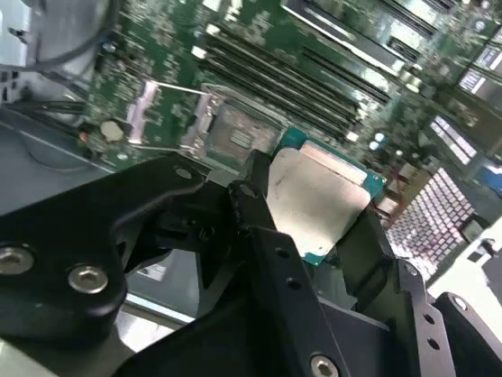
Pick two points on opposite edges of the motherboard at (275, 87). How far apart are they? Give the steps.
Real size ≈ 32.3 cm
Endpoints: (92, 87), (451, 87)
Size in the image = 451 - 92 = 359 px
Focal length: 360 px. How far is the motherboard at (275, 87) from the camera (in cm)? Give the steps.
Distance = focal length * real size / size in the image = 360 * 32.3 / 359 = 32.4 cm
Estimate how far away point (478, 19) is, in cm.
28.4
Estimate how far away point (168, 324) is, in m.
0.266
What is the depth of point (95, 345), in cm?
6.2
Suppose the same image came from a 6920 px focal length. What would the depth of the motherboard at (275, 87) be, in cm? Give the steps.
Distance = focal length * real size / size in the image = 6920 * 32.3 / 359 = 622.6 cm
